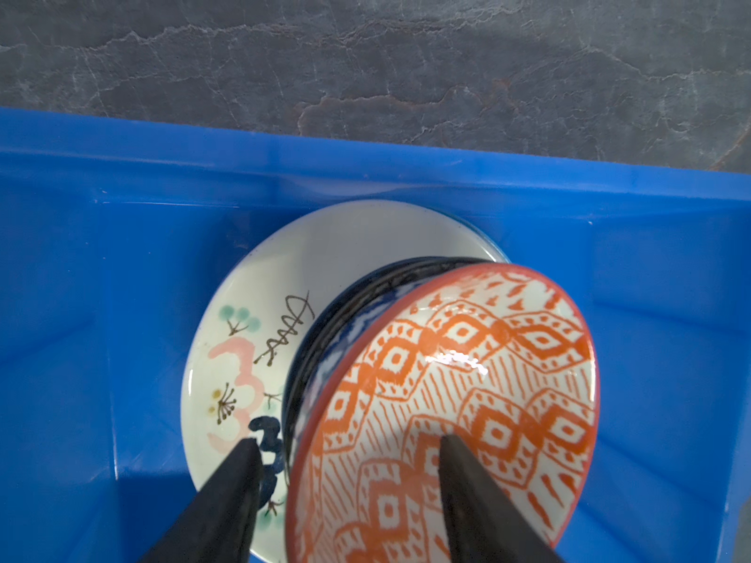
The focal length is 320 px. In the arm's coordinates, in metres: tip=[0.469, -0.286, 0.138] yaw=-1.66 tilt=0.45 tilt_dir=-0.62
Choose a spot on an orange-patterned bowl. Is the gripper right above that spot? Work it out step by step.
Orange-patterned bowl: at (474, 362)
Going straight down, the gripper lands at: (298, 346)
Error right in the image ≈ 0.066 m
Error up in the image ≈ 0.013 m (measured parallel to the ground, though from here the point appears below the landing spot)
Image right, in the arm's axes = (cos(yaw), sin(yaw)) = (cos(-1.66), sin(-1.66)) = (-0.089, -0.996)
Image up, in the arm's axes = (-sin(yaw), cos(yaw)) = (0.996, -0.089)
Move = error right × image right + error up × image up = 0.066 × (-0.089, -0.996) + 0.013 × (0.996, -0.089) = (0.007, -0.067) m
New position = tip + move = (0.469, -0.286) + (0.007, -0.067) = (0.476, -0.353) m
Length of the move = √(0.007² + (-0.067)²) = 0.067 m
Lined up (within 0.02 m)? 0.067 ≥ 0.02, so no
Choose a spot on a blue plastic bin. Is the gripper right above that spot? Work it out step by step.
Blue plastic bin: at (71, 231)
Going straight down, the gripper lands at: (298, 346)
Error right in the image ≈ -0.109 m
Error up in the image ≈ 0.066 m
Image right, in the arm's axes = (cos(yaw), sin(yaw)) = (cos(-1.66), sin(-1.66)) = (-0.089, -0.996)
Image up, in the arm's axes = (-sin(yaw), cos(yaw)) = (0.996, -0.089)
Move = error right × image right + error up × image up = -0.109 × (-0.089, -0.996) + 0.066 × (0.996, -0.089) = (0.075, 0.103) m
New position = tip + move = (0.469, -0.286) + (0.075, 0.103) = (0.544, -0.183) m
Length of the move = √(0.075² + 0.103²) = 0.127 m
Lined up (within 0.02 m)? 0.127 ≥ 0.02, so no
